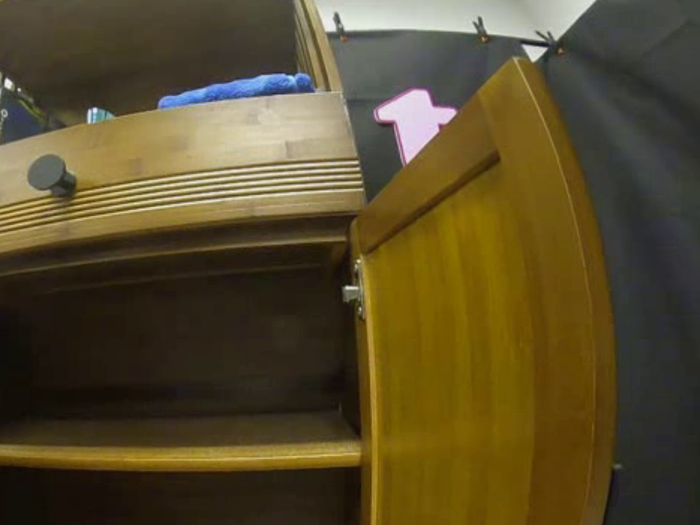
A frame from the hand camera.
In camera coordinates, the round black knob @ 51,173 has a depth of 39.7 cm.
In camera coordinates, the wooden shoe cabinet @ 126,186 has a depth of 43.8 cm.
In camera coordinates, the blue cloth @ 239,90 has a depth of 52.0 cm.
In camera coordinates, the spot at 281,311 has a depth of 92.8 cm.
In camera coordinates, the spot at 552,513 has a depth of 14.9 cm.
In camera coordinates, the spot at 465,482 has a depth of 23.3 cm.
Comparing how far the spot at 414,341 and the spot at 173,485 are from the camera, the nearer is the spot at 414,341.
